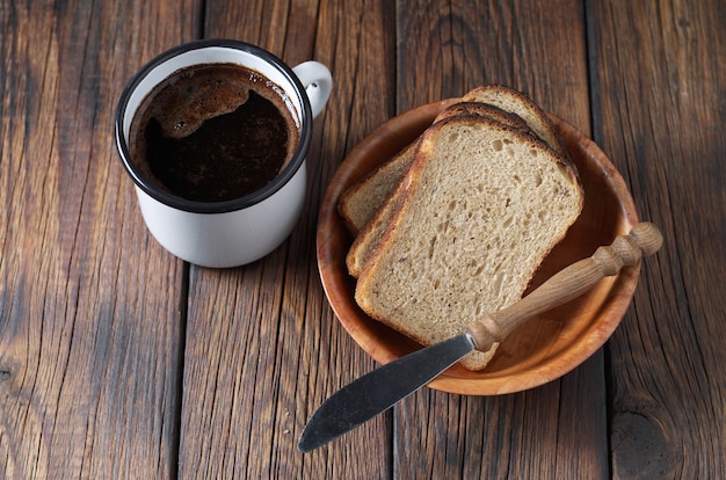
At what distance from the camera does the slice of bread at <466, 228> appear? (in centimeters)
~69.1 cm
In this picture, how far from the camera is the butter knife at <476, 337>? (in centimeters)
~65.8 cm
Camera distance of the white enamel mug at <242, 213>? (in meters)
~0.669 m
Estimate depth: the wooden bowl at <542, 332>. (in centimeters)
~70.3 cm
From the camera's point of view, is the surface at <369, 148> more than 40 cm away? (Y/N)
Y
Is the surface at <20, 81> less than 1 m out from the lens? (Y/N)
Y
